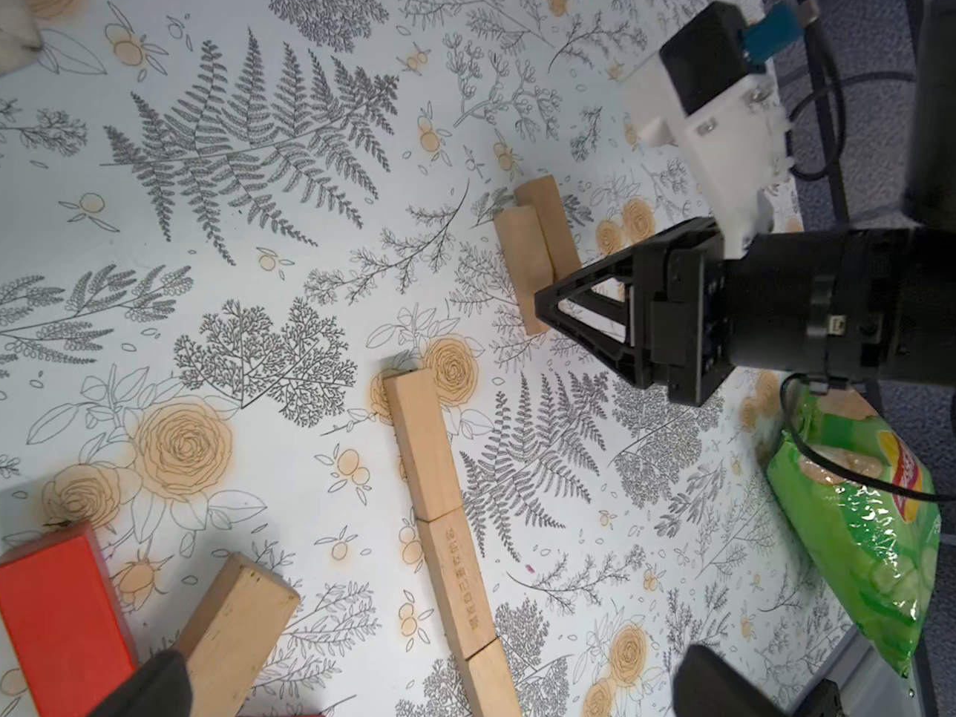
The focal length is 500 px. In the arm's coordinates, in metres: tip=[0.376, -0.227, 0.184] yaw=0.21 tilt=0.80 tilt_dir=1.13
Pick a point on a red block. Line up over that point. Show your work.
Red block: pixel (58, 606)
Spot straight below the gripper: (247, 552)
Error right in the picture: about -0.066 m
Error up in the picture: about -0.008 m
Picture right, in the arm's axes = (cos(yaw), sin(yaw)) = (cos(0.21), sin(0.21)) = (0.978, 0.208)
Picture up, in the arm's axes = (-sin(yaw), cos(yaw)) = (-0.208, 0.978)
Move = error right * picture right + error up * picture up = -0.066 * (0.978, 0.208) + (-0.008) * (-0.208, 0.978) = (-0.063, -0.022) m
Target = tip + move = (0.376, -0.227) + (-0.063, -0.022) = (0.313, -0.249) m
Distance to move = sqrt((-0.063)^2 + (-0.022)^2) = 0.067 m
Lined up to begin with (within 0.02 m)? 0.067 >= 0.02, so no
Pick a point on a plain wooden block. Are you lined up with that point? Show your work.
Plain wooden block: pixel (414, 404)
Spot straight below the gripper: (247, 552)
Error right in the picture: about 0.082 m
Error up in the picture: about 0.065 m
Picture right, in the arm's axes = (cos(yaw), sin(yaw)) = (cos(0.21), sin(0.21)) = (0.978, 0.208)
Picture up, in the arm's axes = (-sin(yaw), cos(yaw)) = (-0.208, 0.978)
Move = error right * picture right + error up * picture up = 0.082 * (0.978, 0.208) + 0.065 * (-0.208, 0.978) = (0.067, 0.081) m
Target = tip + move = (0.376, -0.227) + (0.067, 0.081) = (0.443, -0.146) m
Distance to move = sqrt(0.067^2 + 0.081^2) = 0.105 m
Lined up (within 0.02 m)? 0.105 >= 0.02, so no
